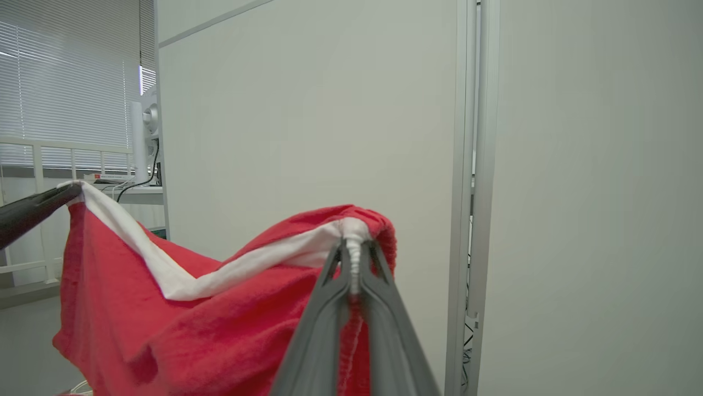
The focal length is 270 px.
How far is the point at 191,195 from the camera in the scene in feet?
2.89

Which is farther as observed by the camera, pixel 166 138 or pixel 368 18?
pixel 166 138

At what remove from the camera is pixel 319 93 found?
658 mm

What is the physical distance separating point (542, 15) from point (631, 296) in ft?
1.58

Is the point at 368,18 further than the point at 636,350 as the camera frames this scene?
Yes

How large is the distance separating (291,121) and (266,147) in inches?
4.29

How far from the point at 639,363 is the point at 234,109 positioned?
1.06 m

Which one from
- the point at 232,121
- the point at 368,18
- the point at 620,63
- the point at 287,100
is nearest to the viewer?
the point at 620,63

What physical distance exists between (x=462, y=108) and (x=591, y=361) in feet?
1.68

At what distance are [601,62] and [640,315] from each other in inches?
16.19

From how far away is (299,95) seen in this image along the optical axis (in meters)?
0.69

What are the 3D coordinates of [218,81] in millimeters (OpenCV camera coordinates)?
(-390, -403, 784)

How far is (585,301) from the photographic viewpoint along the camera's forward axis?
1.493 feet

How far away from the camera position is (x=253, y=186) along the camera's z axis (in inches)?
31.05

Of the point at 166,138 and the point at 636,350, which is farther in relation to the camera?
the point at 166,138

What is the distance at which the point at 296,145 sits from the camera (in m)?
0.70

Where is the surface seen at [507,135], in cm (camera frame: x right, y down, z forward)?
(28.5, -15.2, 49.0)

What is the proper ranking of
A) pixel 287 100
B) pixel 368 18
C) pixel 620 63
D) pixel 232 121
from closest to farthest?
1. pixel 620 63
2. pixel 368 18
3. pixel 287 100
4. pixel 232 121

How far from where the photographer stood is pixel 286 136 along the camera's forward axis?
28.18 inches

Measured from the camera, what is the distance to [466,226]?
540mm

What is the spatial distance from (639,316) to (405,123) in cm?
53.2

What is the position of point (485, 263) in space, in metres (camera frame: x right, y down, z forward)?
(0.266, 0.089, 0.532)

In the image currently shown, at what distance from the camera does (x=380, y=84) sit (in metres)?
0.59
